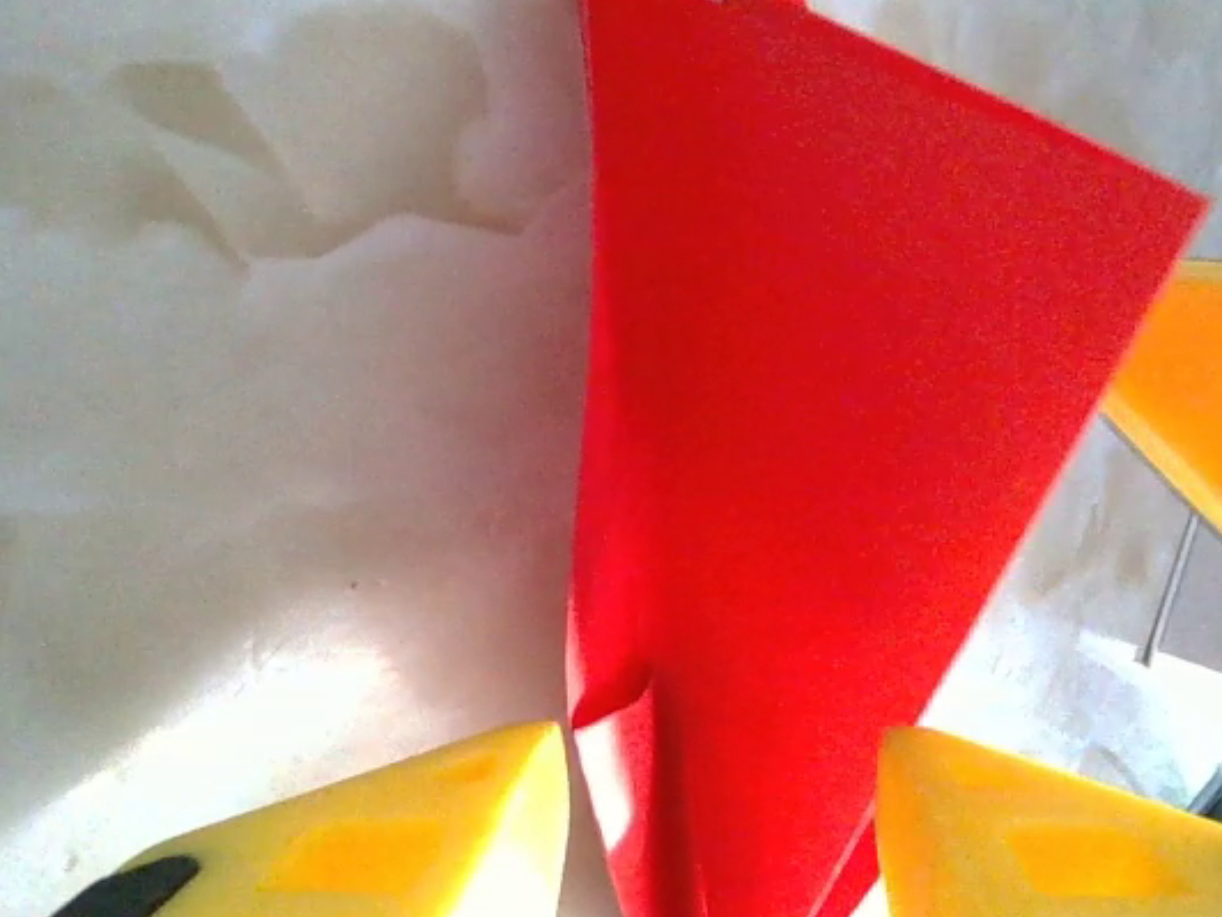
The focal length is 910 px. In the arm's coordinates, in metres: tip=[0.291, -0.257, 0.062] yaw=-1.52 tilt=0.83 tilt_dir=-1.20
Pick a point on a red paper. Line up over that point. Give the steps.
Red paper: at (876, 281)
Where the gripper would land: (475, 632)
Gap right in the picture ≈ 0.022 m
Gap up in the picture ≈ 0.050 m
Picture right, in the arm's axes = (cos(yaw), sin(yaw)) = (cos(-1.52), sin(-1.52)) = (0.051, -0.999)
Picture up, in the arm's axes = (-sin(yaw), cos(yaw)) = (0.999, 0.051)
Move = gap right * picture right + gap up * picture up = 0.022 * (0.051, -0.999) + 0.050 * (0.999, 0.051) = (0.051, -0.019) m
Goal = tip + move = (0.291, -0.257) + (0.051, -0.019) = (0.342, -0.276) m
Length of the move = sqrt(0.051^2 + (-0.019)^2) = 0.054 m
Lined up before moving (within 0.02 m)? 0.054 >= 0.02, so no
